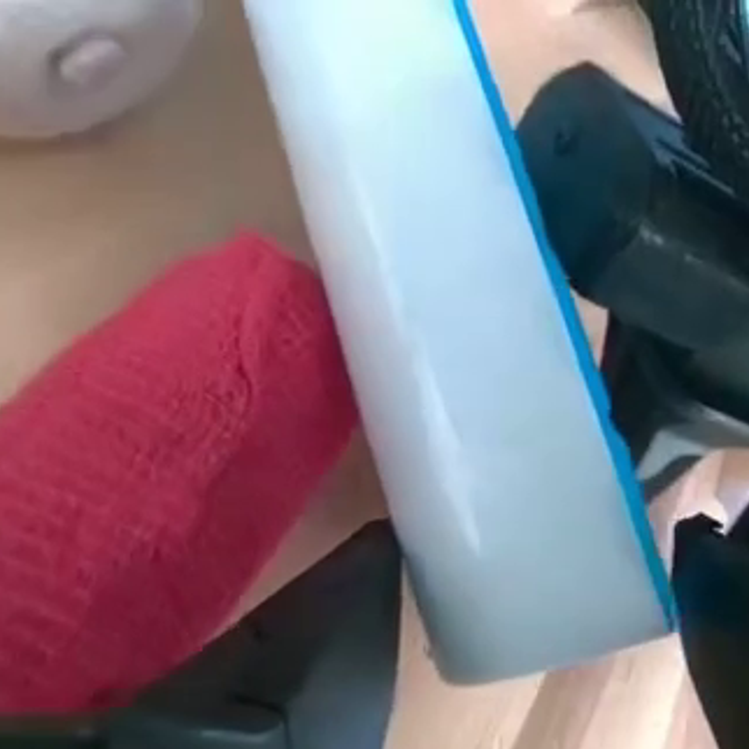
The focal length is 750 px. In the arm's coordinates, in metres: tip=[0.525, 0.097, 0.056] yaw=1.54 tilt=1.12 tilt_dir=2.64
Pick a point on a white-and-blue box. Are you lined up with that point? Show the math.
White-and-blue box: at (519, 617)
Spot straight below the gripper: (550, 546)
Gap right in the image ≈ -0.007 m
Gap up in the image ≈ -0.012 m
Image right, in the arm's axes = (cos(yaw), sin(yaw)) = (cos(1.54), sin(1.54)) = (0.031, 1.000)
Image up, in the arm's axes = (-sin(yaw), cos(yaw)) = (-1.000, 0.031)
Move = gap right × image right + gap up × image up = -0.007 × (0.031, 1.000) + (-0.012) × (-1.000, 0.031) = (0.012, -0.007) m
New position = tip + move = (0.525, 0.097) + (0.012, -0.007) = (0.537, 0.090) m
Length of the move = √(0.012² + (-0.007)²) = 0.014 m
Lined up (within 0.02 m)? 0.014 < 0.02, so yes
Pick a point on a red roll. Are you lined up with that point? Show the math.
Red roll: at (24, 512)
Spot straight below the gripper: (550, 546)
Gap right in the image ≈ -0.063 m
Gap up in the image ≈ -0.007 m (measured parallel to the ground, though from here the point appears above the landing spot)
Image right, in the arm's axes = (cos(yaw), sin(yaw)) = (cos(1.54), sin(1.54)) = (0.031, 1.000)
Image up, in the arm's axes = (-sin(yaw), cos(yaw)) = (-1.000, 0.031)
Move = gap right × image right + gap up × image up = -0.063 × (0.031, 1.000) + (-0.007) × (-1.000, 0.031) = (0.005, -0.063) m
New position = tip + move = (0.525, 0.097) + (0.005, -0.063) = (0.530, 0.034) m
Length of the move = √(0.005² + (-0.063)²) = 0.063 m
Lined up (within 0.02 m)? 0.063 ≥ 0.02, so no
